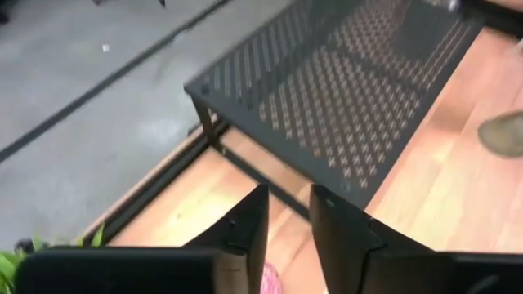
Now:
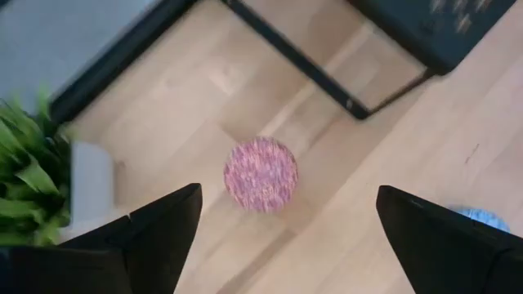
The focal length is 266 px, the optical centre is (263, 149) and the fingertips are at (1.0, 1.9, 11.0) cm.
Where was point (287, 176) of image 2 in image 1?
[273, 290]
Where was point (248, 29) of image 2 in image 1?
[238, 171]
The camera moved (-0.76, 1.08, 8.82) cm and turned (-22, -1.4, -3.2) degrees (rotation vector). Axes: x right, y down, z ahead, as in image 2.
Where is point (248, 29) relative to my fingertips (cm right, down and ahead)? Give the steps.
In image 1: (238, 171)
Lens distortion: small
Corrected for the turn = (238, 171) rotated by (22, 1.4, 3.2) degrees = (245, 65)
Parallax in y = 65 − 29 = 36 px
Pixels from centre = 65 − 149 = -84 px
Depth = (focal length × move down − pixels from centre × move ahead) ÷ parallax = (266 × 1.08 − (-84) × 8.82) ÷ 36 = (287.28 − (-740.88)) ÷ 36 = 1028.16 ÷ 36 = 28.6 cm
Right of the camera = (x − centre x) × depth ÷ focal length = (248 − 263) × 28.6 ÷ 266 = -1.6 cm
Down from the camera = (y − centre y) × depth ÷ focal length = (29 − 149) × 28.6 ÷ 266 = -12.9 cm
From the fingertips = (right, down, depth) − fingertips = (-1.6, -12.9, 28.6) − (1.0, 1.9, 11.0) = (-2.6, -14.8, 17.6) cm
Would closing now pinch that exact spot? no
